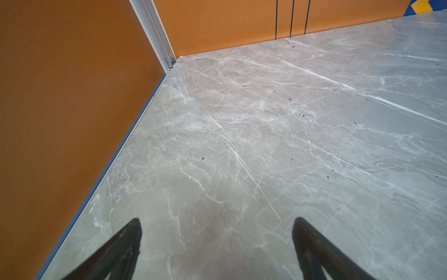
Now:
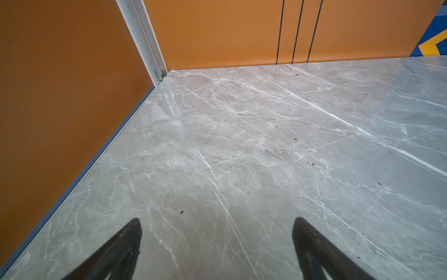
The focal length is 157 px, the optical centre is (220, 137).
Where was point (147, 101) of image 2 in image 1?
[163, 85]
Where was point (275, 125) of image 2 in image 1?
[273, 91]
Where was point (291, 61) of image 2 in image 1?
[289, 35]
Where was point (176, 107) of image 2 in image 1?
[188, 87]
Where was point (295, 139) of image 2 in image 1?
[290, 99]
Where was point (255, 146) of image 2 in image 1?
[256, 108]
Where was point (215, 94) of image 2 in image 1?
[220, 72]
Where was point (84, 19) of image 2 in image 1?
[106, 18]
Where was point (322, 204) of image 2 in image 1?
[308, 141]
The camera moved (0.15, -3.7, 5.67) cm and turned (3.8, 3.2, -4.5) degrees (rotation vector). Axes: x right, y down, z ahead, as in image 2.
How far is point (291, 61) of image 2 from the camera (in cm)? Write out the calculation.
Match in image 1: (289, 35)
Lens distortion: small, but non-square pixels can throw off triangulation
Depth ≈ 40.9 cm
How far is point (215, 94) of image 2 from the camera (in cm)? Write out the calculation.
Match in image 1: (220, 72)
Lens distortion: small, but non-square pixels can throw off triangulation
Depth ≈ 34.4 cm
